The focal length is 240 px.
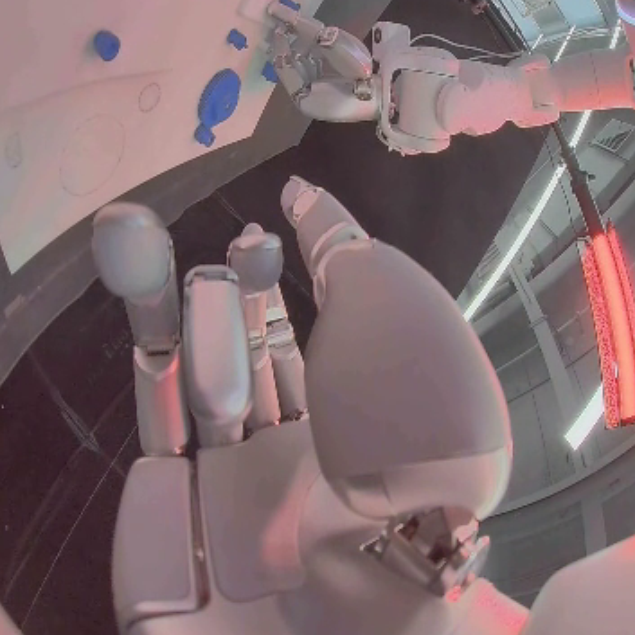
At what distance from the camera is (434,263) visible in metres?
1.12

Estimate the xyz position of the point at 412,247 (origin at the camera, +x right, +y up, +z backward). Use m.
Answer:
(0.453, 0.259, -1.070)

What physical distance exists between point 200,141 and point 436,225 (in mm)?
1088

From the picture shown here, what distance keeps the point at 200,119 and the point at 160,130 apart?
56mm

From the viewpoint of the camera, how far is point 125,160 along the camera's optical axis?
0.16m

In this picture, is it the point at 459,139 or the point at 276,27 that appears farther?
the point at 459,139

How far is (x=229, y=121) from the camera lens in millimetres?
288

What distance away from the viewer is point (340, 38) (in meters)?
0.17

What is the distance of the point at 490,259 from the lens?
2.81 metres

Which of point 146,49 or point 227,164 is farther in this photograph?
point 227,164

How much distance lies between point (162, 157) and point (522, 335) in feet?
10.04

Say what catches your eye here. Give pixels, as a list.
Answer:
- long red light strip [616, 315]

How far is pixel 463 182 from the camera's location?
963 mm

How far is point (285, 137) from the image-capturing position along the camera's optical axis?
574mm

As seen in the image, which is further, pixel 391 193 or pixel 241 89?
pixel 391 193

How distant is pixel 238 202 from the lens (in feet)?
2.73

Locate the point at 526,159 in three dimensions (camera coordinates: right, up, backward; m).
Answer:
(1.199, 0.676, -0.937)

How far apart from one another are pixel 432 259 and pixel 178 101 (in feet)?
3.86
